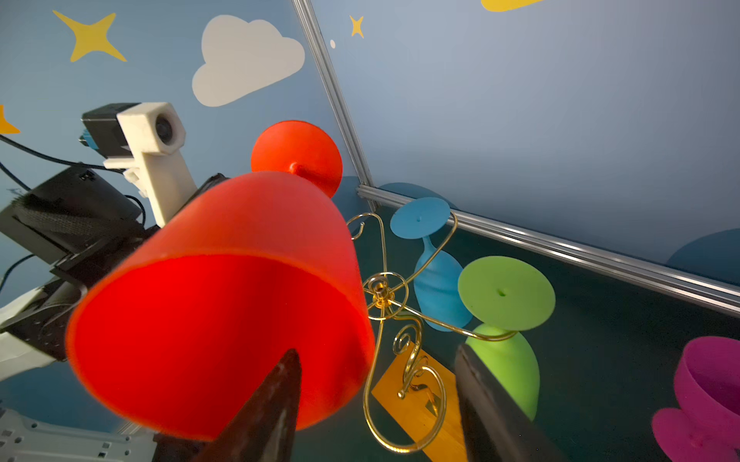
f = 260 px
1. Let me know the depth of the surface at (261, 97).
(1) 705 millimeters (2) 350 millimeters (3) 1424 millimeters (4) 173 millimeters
(1)
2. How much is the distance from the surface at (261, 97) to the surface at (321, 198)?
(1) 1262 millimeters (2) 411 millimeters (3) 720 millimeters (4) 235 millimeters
(3)
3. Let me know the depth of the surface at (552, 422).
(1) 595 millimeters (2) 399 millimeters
(2)
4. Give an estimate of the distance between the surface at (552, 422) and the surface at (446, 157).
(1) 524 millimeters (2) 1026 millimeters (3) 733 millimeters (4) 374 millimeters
(1)
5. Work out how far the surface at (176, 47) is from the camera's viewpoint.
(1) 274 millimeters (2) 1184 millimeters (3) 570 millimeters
(3)
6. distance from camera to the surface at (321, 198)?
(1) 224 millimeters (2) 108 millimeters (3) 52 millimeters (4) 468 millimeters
(2)
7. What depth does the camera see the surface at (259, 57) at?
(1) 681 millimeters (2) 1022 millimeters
(1)
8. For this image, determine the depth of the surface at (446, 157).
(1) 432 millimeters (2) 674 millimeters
(2)
